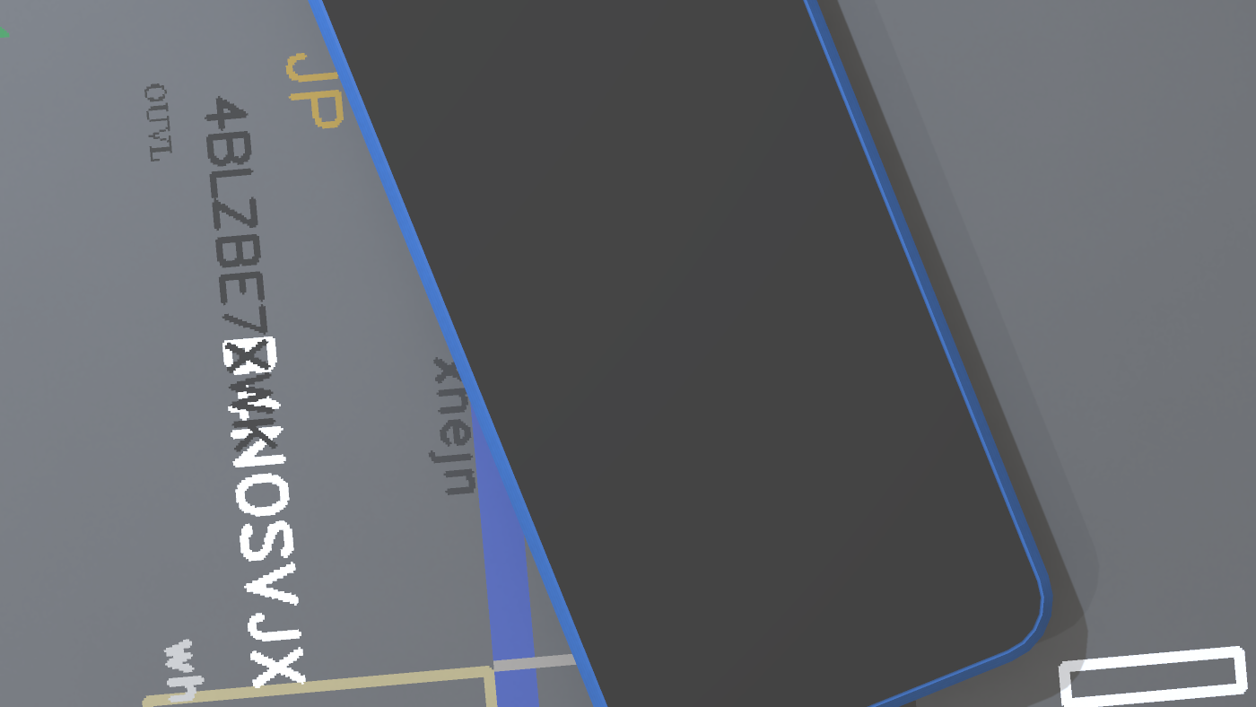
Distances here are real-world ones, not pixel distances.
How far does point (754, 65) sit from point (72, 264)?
0.343 feet

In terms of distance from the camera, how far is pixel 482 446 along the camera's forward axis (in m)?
0.43

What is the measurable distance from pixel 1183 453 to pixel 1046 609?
0.03m

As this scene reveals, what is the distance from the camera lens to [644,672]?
423 millimetres

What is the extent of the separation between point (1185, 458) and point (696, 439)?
7.3 centimetres

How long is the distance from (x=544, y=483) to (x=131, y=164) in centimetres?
7.7

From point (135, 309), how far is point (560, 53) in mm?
73

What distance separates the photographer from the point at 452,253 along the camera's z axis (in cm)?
42.2

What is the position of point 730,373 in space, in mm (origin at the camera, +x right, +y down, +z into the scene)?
(15, 3, 422)

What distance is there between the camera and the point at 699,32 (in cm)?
42.2

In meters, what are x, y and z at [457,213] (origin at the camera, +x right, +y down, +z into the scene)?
(-0.025, -0.020, 0.422)

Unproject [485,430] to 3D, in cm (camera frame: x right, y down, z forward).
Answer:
(-2.1, 1.1, 42.3)

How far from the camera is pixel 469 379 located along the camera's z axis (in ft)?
1.39

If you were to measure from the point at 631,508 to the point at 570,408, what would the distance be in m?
0.02

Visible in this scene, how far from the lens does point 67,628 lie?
43.1 centimetres

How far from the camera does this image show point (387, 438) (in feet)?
1.41

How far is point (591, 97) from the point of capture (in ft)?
1.38

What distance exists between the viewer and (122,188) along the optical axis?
1.412ft
